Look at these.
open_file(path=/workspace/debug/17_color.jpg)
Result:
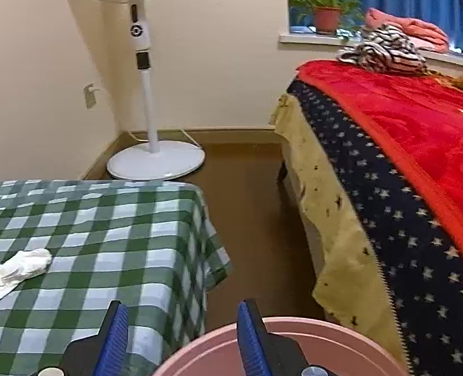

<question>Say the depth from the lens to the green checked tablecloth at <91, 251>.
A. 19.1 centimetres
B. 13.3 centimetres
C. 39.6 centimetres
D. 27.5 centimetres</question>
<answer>C. 39.6 centimetres</answer>
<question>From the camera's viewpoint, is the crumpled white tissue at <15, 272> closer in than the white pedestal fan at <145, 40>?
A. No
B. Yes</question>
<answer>B. Yes</answer>
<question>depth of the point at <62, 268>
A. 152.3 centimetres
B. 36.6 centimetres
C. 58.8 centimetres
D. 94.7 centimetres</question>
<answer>B. 36.6 centimetres</answer>
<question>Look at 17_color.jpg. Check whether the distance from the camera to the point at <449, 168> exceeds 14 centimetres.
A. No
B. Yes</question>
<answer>B. Yes</answer>
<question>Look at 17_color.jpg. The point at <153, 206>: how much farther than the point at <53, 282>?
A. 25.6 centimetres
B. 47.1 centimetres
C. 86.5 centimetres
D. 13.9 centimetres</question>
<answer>D. 13.9 centimetres</answer>
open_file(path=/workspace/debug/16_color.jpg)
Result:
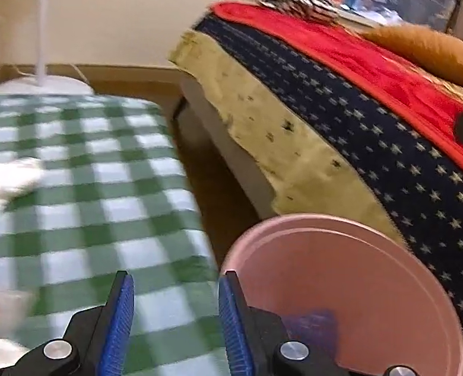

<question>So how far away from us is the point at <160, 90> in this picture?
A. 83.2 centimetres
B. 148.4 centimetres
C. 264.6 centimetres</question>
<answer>B. 148.4 centimetres</answer>
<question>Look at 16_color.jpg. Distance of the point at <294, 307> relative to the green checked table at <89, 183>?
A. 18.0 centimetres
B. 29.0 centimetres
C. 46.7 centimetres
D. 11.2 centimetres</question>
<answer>B. 29.0 centimetres</answer>
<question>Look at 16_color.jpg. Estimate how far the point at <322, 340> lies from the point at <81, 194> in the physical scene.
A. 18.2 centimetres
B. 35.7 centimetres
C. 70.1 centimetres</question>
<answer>B. 35.7 centimetres</answer>
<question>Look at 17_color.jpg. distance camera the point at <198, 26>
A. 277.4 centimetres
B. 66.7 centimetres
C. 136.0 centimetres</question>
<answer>C. 136.0 centimetres</answer>
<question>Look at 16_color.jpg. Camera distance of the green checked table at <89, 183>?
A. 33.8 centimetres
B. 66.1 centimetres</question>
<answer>A. 33.8 centimetres</answer>
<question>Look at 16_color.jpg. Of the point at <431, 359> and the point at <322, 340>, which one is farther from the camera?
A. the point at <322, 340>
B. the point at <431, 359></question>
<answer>A. the point at <322, 340></answer>
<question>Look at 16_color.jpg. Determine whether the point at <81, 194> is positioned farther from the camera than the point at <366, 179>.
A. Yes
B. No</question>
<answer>B. No</answer>
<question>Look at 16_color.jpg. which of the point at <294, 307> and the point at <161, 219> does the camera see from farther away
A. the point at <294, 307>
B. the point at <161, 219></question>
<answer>A. the point at <294, 307></answer>
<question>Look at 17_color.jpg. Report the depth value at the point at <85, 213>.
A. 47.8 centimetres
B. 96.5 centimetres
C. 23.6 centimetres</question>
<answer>A. 47.8 centimetres</answer>
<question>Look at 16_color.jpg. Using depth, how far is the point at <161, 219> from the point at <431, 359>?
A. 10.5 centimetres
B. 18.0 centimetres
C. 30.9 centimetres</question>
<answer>C. 30.9 centimetres</answer>
